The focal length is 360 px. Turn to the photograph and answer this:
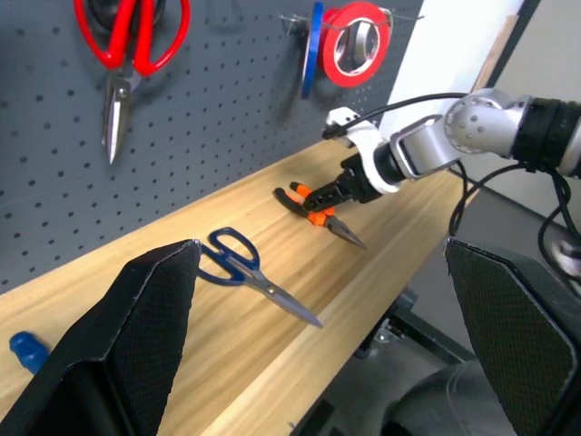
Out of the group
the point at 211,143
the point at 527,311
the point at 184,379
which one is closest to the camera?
the point at 527,311

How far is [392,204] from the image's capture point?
567 millimetres

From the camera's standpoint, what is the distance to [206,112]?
1.369ft

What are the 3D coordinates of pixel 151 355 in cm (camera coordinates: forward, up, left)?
(7.1, -2.7, 2.7)

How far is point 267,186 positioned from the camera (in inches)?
21.62

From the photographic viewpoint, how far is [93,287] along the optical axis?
372 mm

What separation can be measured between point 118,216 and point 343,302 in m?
0.274

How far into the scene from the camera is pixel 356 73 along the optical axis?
54.7 centimetres

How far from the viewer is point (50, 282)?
368 mm

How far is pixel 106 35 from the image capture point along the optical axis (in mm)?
282

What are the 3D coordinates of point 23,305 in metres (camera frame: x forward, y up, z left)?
(0.344, -0.082, 0.258)

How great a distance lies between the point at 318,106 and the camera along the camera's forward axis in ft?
1.957

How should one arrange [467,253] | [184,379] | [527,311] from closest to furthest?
1. [527,311]
2. [467,253]
3. [184,379]

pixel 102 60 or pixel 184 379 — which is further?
pixel 184 379

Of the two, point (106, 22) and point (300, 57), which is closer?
point (106, 22)

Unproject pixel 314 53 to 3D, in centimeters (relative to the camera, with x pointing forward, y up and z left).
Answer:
(42.8, 20.1, -3.0)

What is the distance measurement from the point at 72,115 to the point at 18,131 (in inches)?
1.62

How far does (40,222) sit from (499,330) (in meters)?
0.386

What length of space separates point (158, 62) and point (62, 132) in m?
0.103

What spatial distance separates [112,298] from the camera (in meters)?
0.069

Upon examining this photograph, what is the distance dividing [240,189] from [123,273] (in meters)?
0.462

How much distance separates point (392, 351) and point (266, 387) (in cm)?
88.5
